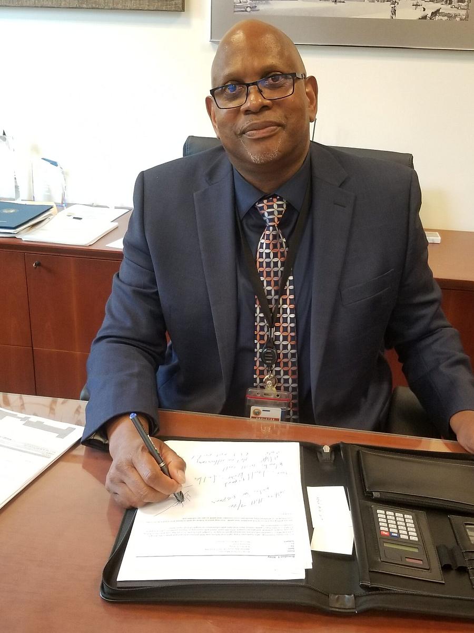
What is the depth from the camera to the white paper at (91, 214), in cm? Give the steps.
Edge pixels: (62, 210), (123, 215)
Real size across the view ≈ 28.6 cm
Size in the image = √((123 - 62)² + (215 - 210)²) = 61 px
Focal length ≈ 560 px
Depth = focal length · real size / size in the image = 560 · 28.6 / 61 = 262.6 cm
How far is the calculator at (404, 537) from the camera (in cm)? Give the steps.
Edge pixels: (373, 506), (428, 569)
Real size across the view ≈ 11.6 cm
Size in the image = √((428 - 373)² + (569 - 506)²) = 84 px
Depth = focal length · real size / size in the image = 560 · 11.6 / 84 = 77.3 cm
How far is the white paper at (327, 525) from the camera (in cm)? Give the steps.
Edge pixels: (328, 486), (333, 553)
Real size across the view ≈ 10.0 cm
Size in the image = √((333 - 328)² + (553 - 486)²) = 67 px
Depth = focal length · real size / size in the image = 560 · 10.0 / 67 = 83.6 cm
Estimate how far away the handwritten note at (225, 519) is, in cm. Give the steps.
Edge pixels: (122, 558), (311, 558)
Real size across the view ≈ 28.0 cm
Size in the image = 311 - 122 = 189 px
Depth = focal length · real size / size in the image = 560 · 28.0 / 189 = 83.0 cm
